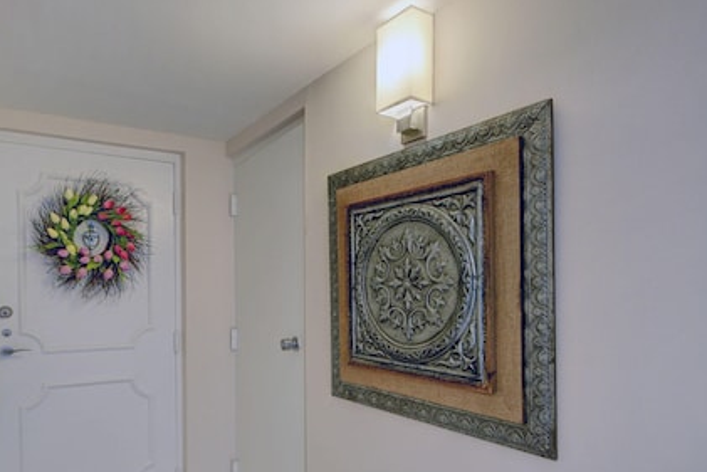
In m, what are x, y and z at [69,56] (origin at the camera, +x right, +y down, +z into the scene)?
(-1.05, -0.66, 1.61)

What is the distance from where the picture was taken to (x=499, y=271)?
1250 mm

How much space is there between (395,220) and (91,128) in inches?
67.9

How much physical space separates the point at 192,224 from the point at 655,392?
2158 mm

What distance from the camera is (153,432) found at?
2.34m

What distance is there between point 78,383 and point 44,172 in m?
1.09

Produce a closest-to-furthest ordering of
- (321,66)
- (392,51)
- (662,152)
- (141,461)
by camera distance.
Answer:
(662,152) < (392,51) < (321,66) < (141,461)

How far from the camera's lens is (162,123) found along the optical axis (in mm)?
2335

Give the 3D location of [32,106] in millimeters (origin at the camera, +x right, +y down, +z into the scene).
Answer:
(-1521, -614, 2018)

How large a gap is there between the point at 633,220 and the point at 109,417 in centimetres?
240

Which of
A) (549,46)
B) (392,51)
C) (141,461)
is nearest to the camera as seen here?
(549,46)

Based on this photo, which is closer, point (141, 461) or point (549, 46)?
point (549, 46)

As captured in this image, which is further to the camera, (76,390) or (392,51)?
(76,390)

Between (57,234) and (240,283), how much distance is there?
975 mm

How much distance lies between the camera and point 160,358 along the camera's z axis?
94.9 inches

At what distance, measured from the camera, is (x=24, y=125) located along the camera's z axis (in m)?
2.06

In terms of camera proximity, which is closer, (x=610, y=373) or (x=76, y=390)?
(x=610, y=373)

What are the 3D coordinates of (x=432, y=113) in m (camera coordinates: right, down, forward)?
(0.22, -0.36, 1.48)

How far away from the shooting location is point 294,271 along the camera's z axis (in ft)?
6.87

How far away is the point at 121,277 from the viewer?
2.30 meters

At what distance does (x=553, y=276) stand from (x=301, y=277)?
3.70 ft

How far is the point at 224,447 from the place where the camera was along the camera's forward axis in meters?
2.50

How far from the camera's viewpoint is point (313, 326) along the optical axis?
1.89 m
